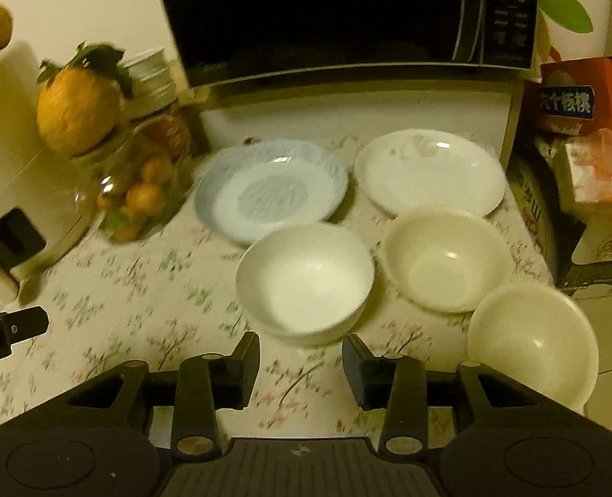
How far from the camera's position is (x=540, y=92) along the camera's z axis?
529mm

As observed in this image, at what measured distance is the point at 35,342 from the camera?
0.32m

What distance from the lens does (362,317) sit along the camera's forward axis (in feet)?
0.96

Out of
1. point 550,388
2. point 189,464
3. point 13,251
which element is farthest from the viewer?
point 13,251

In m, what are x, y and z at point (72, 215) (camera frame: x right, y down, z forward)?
(-0.308, -0.045, 0.396)

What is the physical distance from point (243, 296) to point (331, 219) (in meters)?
0.14

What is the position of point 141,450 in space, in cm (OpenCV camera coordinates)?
(-2.8, 3.5, 5.0)

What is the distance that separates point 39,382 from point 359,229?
15.20 inches

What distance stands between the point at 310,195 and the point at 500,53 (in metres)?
0.30

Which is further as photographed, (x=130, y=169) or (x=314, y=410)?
(x=130, y=169)

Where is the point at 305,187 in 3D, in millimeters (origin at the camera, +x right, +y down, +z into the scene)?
(-1, -71, 410)

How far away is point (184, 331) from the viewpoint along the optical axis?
0.31 metres

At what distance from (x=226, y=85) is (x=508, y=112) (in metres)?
0.42

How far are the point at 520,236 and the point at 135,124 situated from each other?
18.02 inches

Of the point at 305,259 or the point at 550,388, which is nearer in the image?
the point at 550,388

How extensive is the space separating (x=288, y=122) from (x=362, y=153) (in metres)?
0.14

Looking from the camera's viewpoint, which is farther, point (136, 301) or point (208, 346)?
point (136, 301)

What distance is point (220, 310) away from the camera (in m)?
0.32

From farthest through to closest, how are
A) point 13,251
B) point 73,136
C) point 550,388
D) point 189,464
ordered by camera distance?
point 13,251, point 73,136, point 550,388, point 189,464

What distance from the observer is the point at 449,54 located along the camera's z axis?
1.131ft

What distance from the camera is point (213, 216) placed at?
1.294 ft

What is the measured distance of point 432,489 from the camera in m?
0.04

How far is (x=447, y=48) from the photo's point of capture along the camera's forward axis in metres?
0.34
